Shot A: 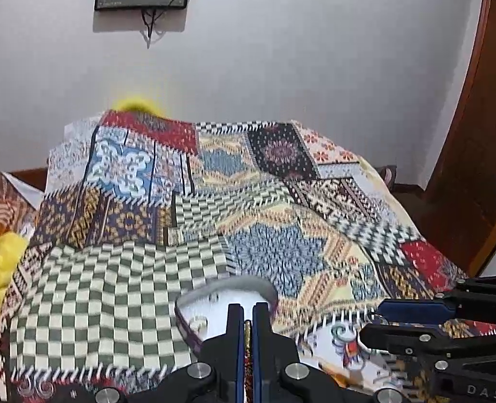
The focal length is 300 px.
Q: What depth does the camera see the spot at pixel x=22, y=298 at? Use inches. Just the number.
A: 10.4
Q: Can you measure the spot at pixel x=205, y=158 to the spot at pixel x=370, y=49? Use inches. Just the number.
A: 51.9
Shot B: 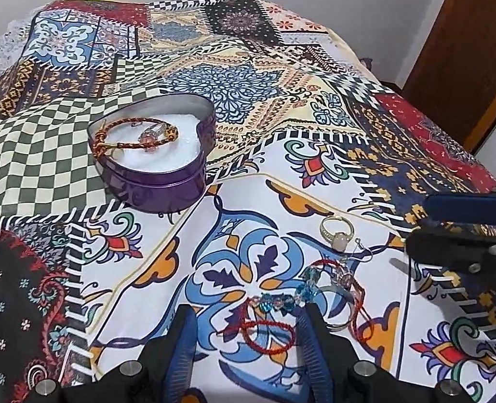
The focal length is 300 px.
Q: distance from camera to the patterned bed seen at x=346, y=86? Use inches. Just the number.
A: 12.5
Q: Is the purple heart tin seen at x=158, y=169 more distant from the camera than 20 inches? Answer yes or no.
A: No.
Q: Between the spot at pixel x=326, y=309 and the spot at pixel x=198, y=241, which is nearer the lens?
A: spot at pixel x=326, y=309
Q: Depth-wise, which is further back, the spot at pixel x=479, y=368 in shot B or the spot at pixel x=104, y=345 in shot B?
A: spot at pixel x=104, y=345 in shot B
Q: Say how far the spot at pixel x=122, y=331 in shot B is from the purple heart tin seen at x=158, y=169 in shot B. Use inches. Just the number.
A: 3.9
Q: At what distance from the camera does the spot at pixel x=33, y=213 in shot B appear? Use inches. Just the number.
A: 6.9
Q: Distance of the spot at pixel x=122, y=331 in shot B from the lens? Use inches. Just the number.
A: 5.0
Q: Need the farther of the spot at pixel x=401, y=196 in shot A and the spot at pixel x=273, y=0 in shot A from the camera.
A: spot at pixel x=401, y=196 in shot A
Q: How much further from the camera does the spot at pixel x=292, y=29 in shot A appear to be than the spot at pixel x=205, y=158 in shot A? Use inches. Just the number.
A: 23.2
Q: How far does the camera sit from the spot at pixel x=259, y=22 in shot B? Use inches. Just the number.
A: 24.4
